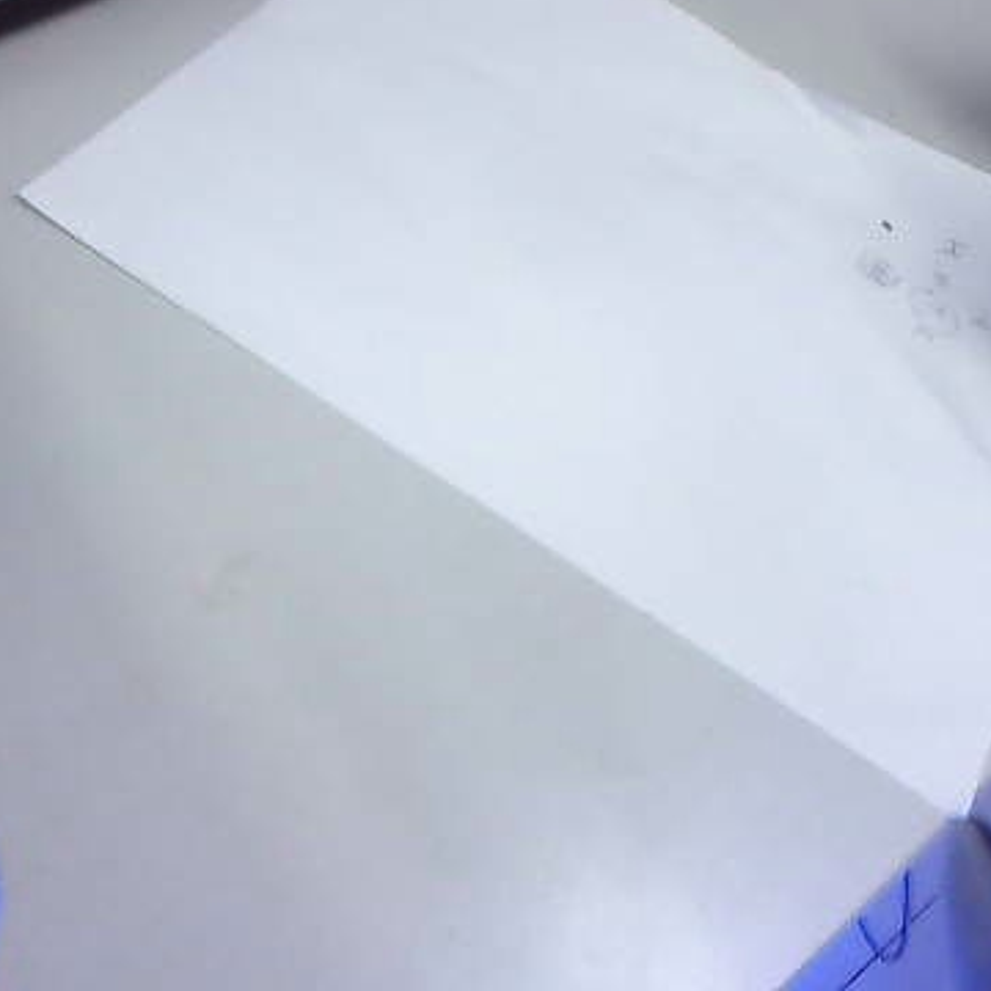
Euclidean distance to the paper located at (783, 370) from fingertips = 29.2 centimeters
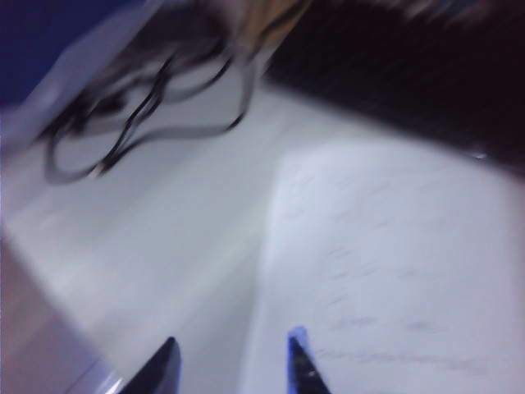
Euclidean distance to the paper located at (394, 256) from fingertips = 25.5 centimeters
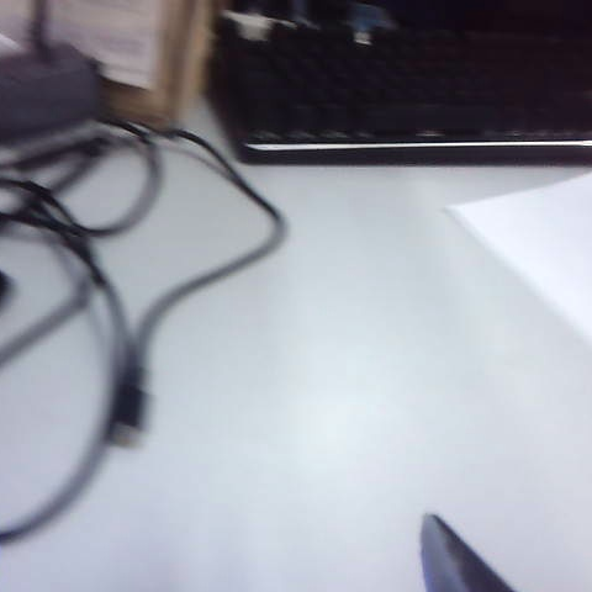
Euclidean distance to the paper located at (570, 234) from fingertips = 35.3 centimeters
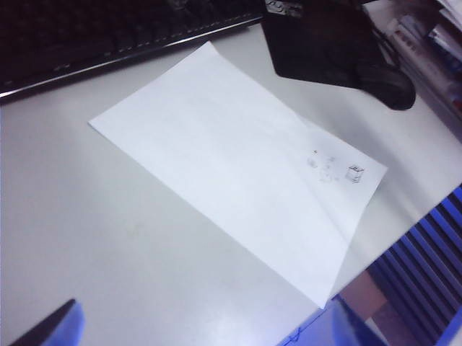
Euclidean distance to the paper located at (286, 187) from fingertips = 29.0 centimeters
